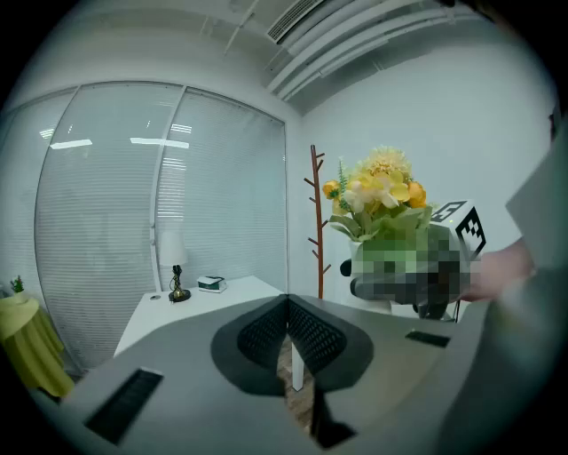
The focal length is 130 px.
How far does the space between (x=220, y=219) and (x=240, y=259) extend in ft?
1.111

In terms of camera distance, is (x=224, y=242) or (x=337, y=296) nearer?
(x=224, y=242)

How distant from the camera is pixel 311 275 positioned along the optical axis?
132.1cm

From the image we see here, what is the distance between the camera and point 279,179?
123.5cm

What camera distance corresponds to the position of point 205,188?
847mm

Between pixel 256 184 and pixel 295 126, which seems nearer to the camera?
pixel 256 184

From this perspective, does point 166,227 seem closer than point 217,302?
No

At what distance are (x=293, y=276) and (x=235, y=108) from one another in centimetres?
171.5

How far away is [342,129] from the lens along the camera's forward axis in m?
1.062

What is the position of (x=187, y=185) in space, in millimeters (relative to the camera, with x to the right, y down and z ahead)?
(-658, -284, 773)

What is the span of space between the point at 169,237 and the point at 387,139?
62.24 inches

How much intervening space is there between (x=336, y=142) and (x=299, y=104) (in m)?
0.977

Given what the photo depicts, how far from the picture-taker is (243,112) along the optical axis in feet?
3.328

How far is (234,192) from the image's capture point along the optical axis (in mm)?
977

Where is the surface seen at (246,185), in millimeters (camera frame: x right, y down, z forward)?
(-311, -339, 1037)

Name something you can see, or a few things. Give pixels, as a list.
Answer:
- flowers (381, 192)

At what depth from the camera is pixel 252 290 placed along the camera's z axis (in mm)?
771

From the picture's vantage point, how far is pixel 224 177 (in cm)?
92.9
